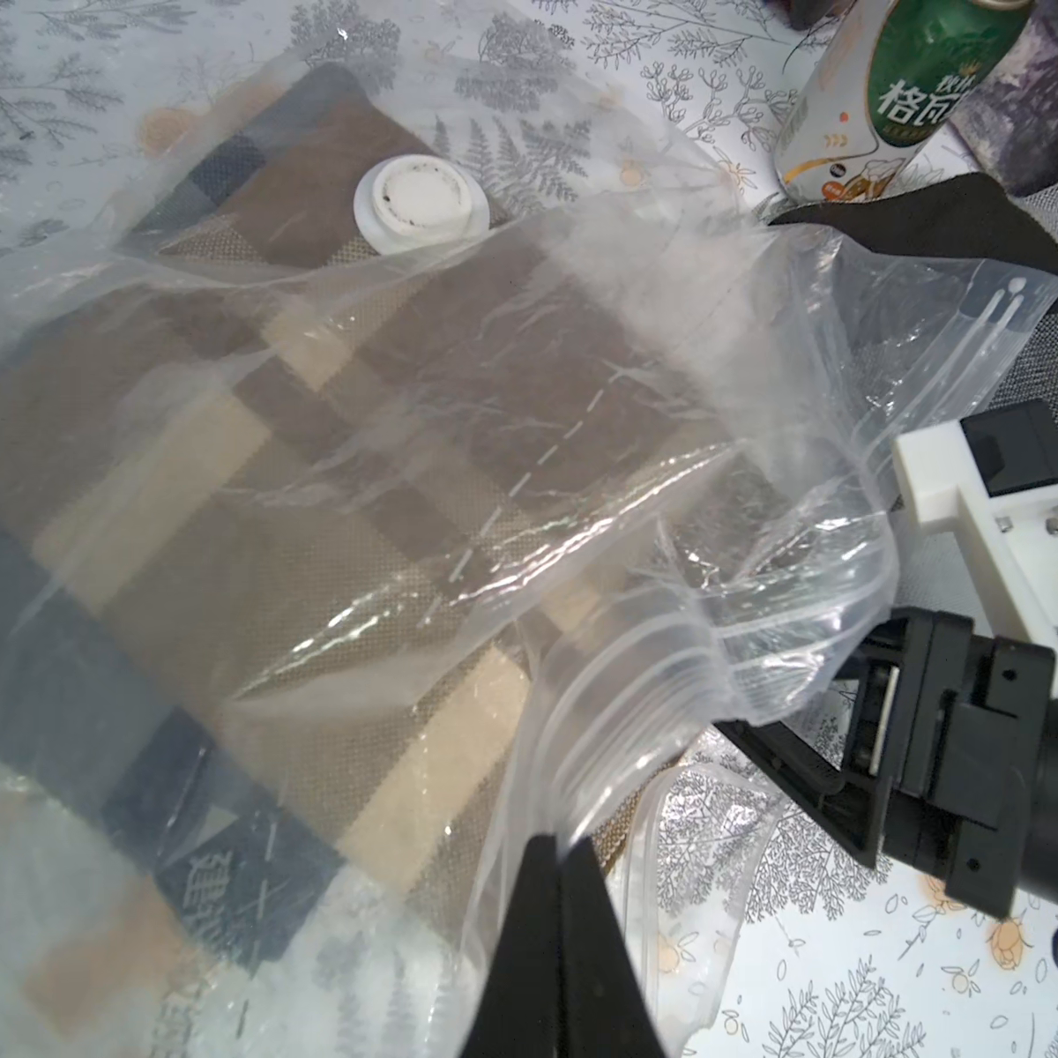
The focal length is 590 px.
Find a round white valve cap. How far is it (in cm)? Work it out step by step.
Pixel: (424, 204)
Endpoints: (354, 215), (480, 186)
Span in the image = √((480 - 354)² + (215 - 186)²) = 129 px
True span ≈ 6.4 cm
Distance from the camera = focal length · true span / span in the image = 590 · 6.4 / 129 = 29.3 cm
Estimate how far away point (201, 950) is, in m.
0.227
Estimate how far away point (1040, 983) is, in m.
0.276
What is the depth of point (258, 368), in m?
0.237
